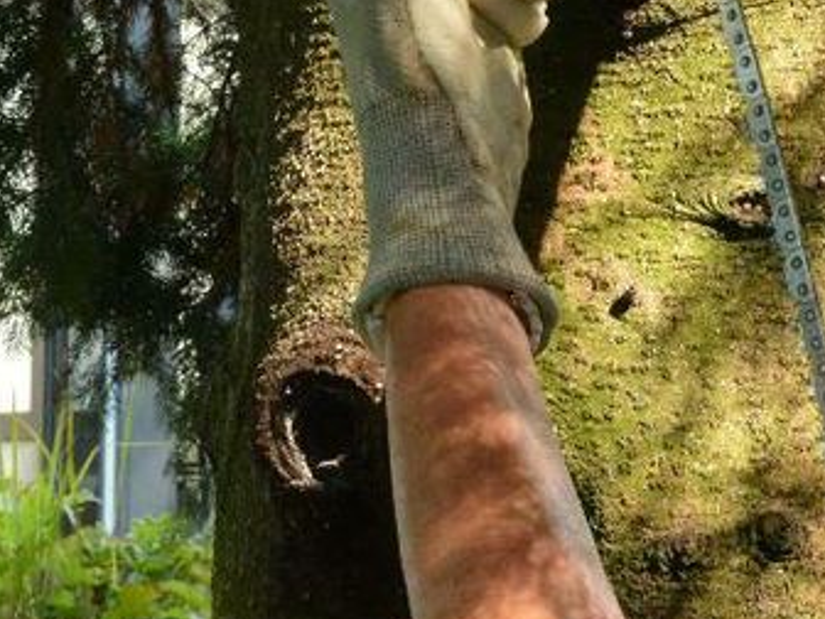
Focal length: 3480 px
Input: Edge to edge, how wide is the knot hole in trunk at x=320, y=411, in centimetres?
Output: ~7cm
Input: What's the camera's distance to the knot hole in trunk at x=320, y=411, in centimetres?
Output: ~192cm
